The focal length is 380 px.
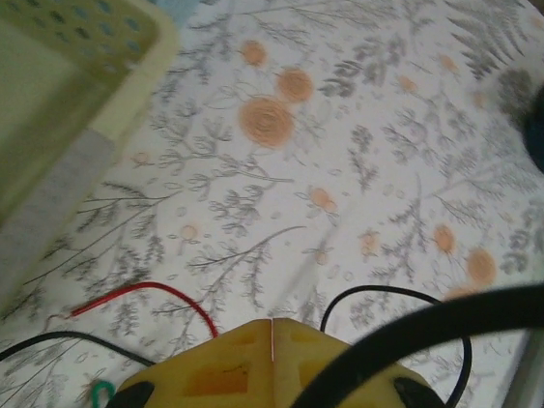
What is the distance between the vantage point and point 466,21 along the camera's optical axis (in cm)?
36.8

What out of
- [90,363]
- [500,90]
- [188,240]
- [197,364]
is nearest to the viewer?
[197,364]

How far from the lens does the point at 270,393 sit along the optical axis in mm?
61

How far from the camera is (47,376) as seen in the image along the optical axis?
0.617ft

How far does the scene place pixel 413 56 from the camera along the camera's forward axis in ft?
1.089

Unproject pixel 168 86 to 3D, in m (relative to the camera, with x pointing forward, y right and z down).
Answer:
(0.250, -0.069, -0.079)

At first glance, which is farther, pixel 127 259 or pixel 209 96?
pixel 209 96

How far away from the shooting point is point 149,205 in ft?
0.742

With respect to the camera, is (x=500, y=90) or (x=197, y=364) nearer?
(x=197, y=364)

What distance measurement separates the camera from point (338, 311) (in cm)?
24.8

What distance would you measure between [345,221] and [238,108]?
4.31 inches

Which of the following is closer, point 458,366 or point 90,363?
point 90,363

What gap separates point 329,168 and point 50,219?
0.188 metres

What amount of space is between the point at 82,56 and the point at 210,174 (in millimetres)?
102

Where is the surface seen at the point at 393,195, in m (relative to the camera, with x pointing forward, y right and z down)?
(0.286, 0.092, -0.006)

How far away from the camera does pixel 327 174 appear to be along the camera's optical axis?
0.893 feet

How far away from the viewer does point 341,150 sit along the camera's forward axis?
281 mm

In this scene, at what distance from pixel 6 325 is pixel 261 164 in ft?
0.559

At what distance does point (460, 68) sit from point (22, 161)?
35.9 centimetres

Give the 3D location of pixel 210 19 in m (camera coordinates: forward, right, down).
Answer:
(0.274, -0.046, -0.136)

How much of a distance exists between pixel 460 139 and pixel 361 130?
0.320 feet

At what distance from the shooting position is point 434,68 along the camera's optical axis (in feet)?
1.105

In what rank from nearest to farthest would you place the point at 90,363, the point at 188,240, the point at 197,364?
the point at 197,364
the point at 90,363
the point at 188,240
